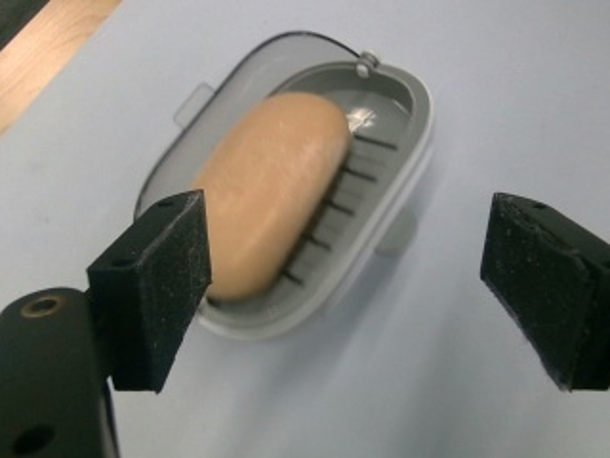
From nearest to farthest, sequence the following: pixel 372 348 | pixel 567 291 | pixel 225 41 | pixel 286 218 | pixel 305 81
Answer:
pixel 567 291, pixel 286 218, pixel 372 348, pixel 305 81, pixel 225 41

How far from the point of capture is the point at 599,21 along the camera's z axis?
229mm

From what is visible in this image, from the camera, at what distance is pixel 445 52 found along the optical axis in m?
0.228

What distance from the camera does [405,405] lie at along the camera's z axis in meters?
0.182

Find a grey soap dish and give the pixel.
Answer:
(393,205)

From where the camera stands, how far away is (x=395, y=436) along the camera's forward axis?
0.179 m

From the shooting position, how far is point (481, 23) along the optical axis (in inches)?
9.14

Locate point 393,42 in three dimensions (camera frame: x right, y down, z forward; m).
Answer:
(0.051, -0.106, 0.234)

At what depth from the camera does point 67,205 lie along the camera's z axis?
0.218m

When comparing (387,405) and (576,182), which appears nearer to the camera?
(387,405)

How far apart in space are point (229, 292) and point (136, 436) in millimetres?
83

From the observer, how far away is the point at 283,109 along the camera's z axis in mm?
182

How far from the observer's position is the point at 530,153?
0.689ft

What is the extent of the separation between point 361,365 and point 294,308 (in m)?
0.048

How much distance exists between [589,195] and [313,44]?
6.55 inches

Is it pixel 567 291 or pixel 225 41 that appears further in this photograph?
pixel 225 41

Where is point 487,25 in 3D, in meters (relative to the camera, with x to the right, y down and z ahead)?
(0.104, -0.116, 0.231)

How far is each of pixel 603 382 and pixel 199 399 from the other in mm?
161
